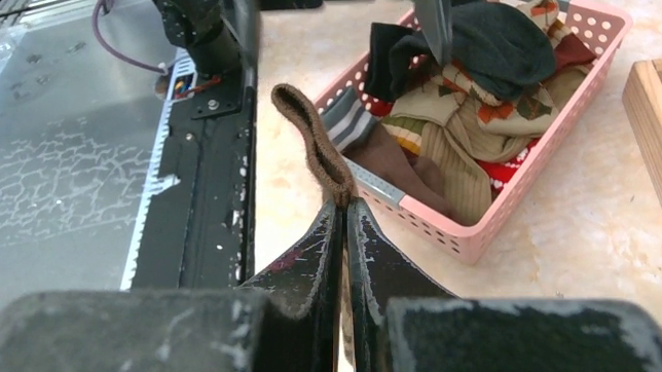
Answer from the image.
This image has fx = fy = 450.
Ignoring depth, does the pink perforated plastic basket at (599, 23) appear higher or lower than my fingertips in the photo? higher
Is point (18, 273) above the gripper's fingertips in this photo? no
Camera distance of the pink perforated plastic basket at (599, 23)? 446 millimeters
